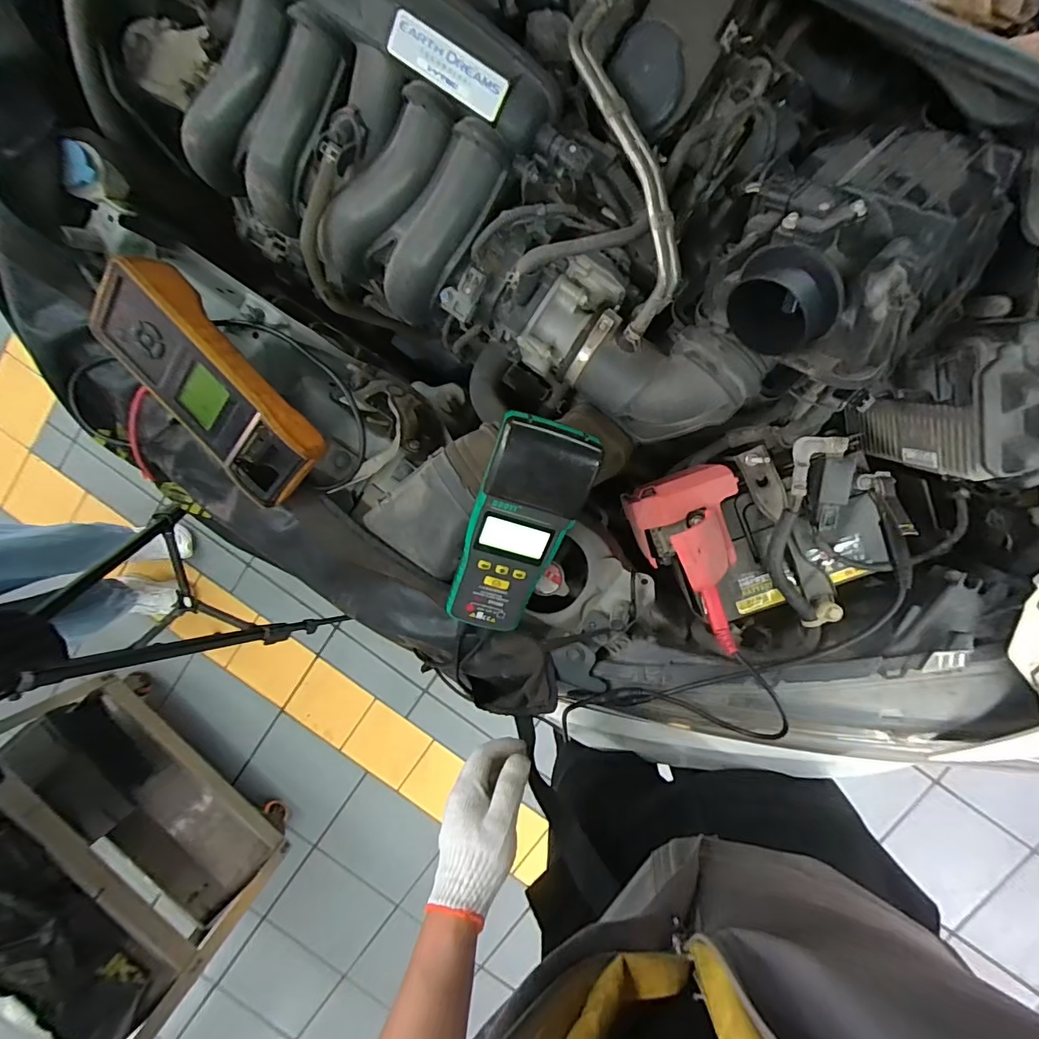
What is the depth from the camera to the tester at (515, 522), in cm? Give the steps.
Edge pixels: (560, 423), (489, 630)
Actual size across the view ~ 20.7 cm
Size in the image = sqrt((560 - 489)**2 + (630 - 423)**2) = 219 px
Focal length ~ 500 px
Distance = focal length * actual size / size in the image = 500 * 20.7 / 219 = 47.3 cm
